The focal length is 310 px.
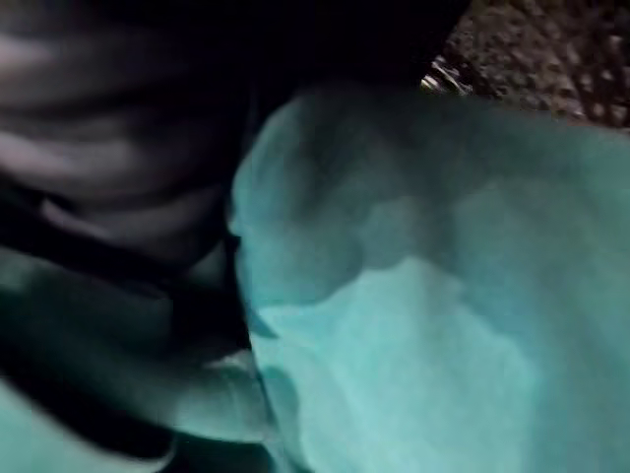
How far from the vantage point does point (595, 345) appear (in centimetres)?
6.2

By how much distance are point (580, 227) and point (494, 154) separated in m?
0.025

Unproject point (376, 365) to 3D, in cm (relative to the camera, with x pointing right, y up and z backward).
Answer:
(1.6, -2.6, -7.1)

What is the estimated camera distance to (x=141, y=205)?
6.9 centimetres

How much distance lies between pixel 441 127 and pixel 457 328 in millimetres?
50

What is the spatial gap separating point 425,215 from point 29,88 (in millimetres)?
77

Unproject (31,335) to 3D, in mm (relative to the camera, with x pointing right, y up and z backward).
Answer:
(-57, -17, -63)

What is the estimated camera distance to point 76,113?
2.14 inches

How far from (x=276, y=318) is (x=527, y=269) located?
2.18 inches

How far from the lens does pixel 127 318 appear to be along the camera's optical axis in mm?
71

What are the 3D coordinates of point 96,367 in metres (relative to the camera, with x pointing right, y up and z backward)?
(-0.046, -0.024, -0.067)

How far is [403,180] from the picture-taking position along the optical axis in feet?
0.239

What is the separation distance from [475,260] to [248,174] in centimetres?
5.5

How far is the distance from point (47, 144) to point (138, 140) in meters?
0.016

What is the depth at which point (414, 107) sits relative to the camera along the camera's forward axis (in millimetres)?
80

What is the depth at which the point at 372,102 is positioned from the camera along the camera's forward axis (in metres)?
0.078

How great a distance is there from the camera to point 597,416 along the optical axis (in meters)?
0.065

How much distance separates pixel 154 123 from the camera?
0.199 feet
